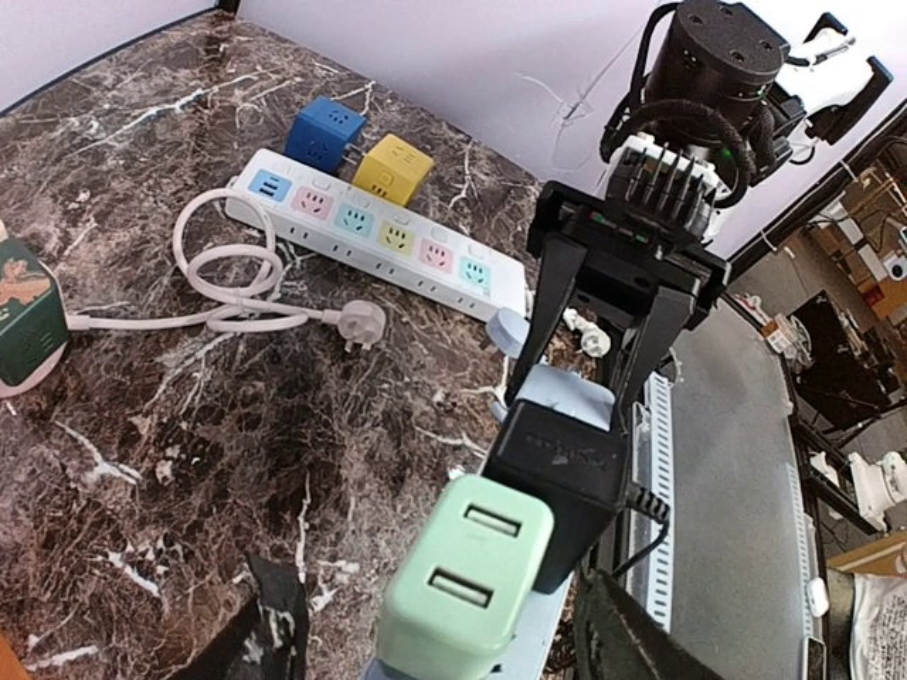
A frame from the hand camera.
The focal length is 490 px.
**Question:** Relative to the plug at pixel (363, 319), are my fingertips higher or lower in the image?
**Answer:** The fingertips are lower in the image.

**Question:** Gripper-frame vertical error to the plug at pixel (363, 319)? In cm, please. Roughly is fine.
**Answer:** Move the gripper 5 centimetres down.

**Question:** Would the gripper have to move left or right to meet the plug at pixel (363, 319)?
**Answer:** Left, I think.

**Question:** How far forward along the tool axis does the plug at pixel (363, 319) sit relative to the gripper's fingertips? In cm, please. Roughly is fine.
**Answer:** Looks like 28 centimetres.

